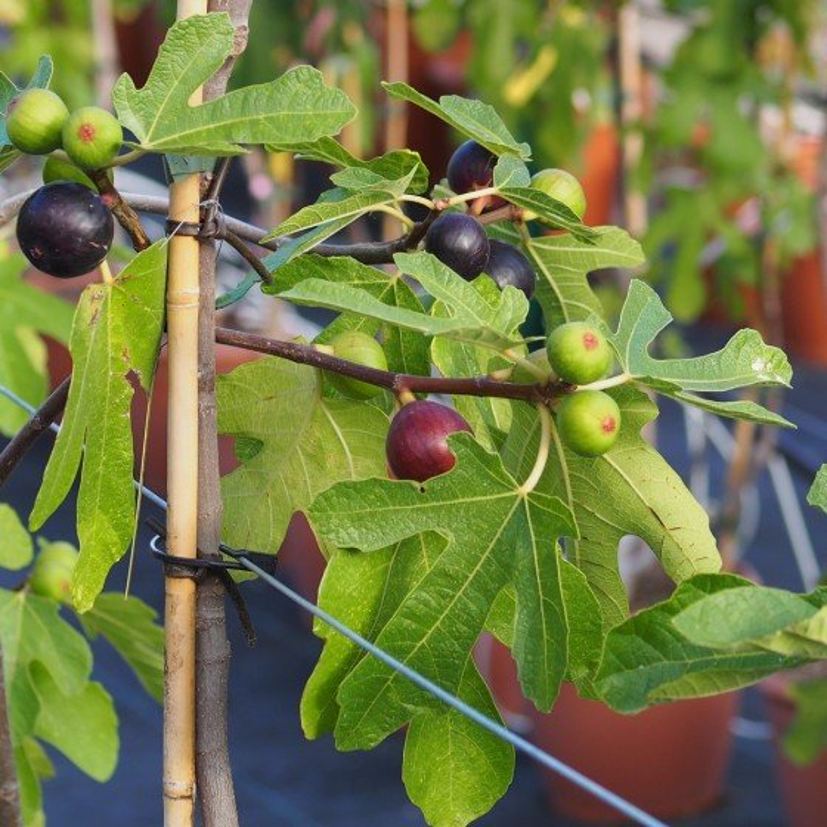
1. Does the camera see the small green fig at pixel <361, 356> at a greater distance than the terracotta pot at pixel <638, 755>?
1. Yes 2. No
2
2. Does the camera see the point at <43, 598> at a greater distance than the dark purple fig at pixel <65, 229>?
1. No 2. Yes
2
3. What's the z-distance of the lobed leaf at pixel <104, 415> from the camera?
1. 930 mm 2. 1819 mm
1
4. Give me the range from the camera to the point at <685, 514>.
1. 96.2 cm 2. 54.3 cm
1
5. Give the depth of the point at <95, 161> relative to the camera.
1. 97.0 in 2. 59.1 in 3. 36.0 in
3
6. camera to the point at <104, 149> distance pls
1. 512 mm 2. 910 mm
2
